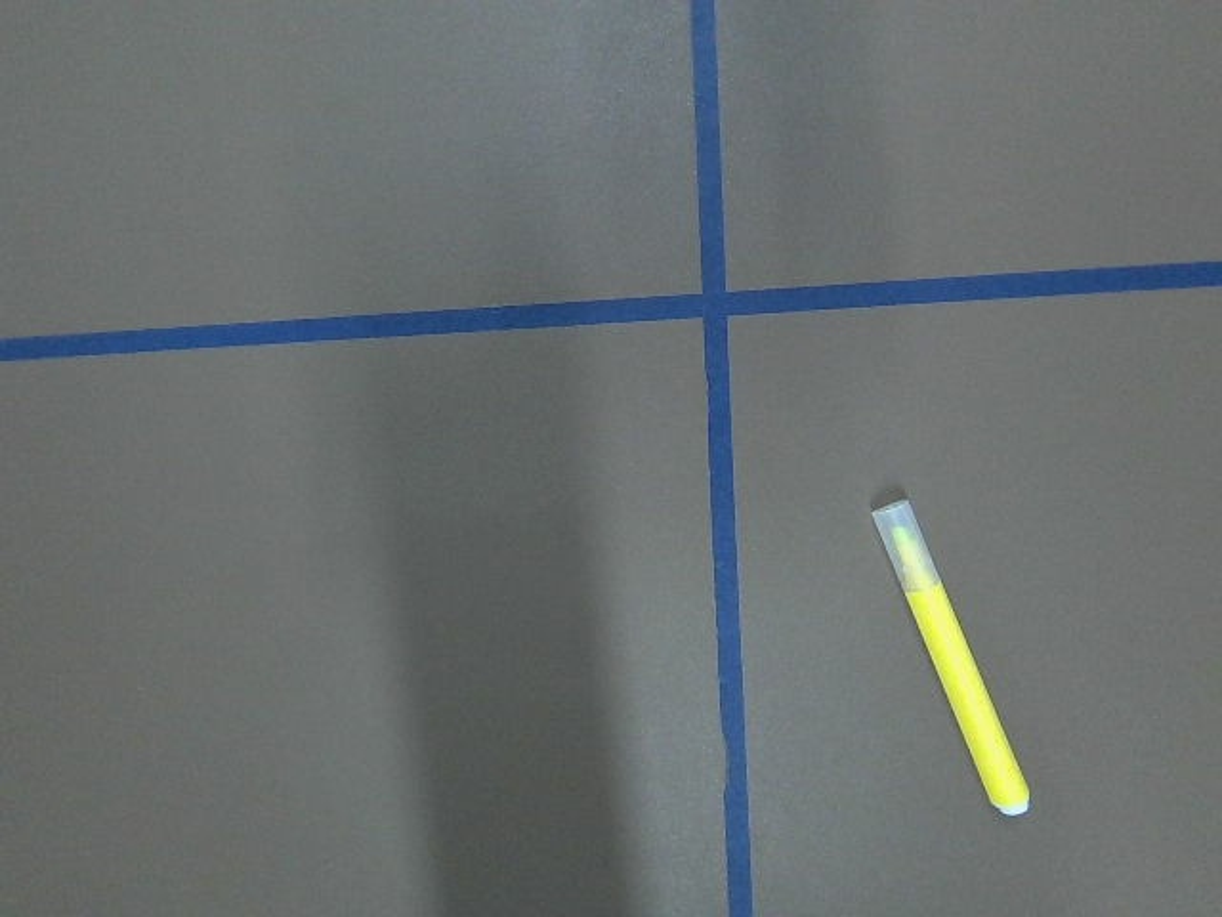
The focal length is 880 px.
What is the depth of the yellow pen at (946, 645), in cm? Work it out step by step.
Real span ≈ 13.6 cm
Edge pixels: (888, 504), (1017, 815)
Apparent span = √((1017 − 888)² + (815 − 504)²) = 337 px
Distance = focal length × real span / apparent span = 880 × 13.6 / 337 = 35.5 cm
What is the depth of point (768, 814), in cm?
37.6
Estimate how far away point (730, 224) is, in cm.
37.0
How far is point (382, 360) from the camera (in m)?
0.385
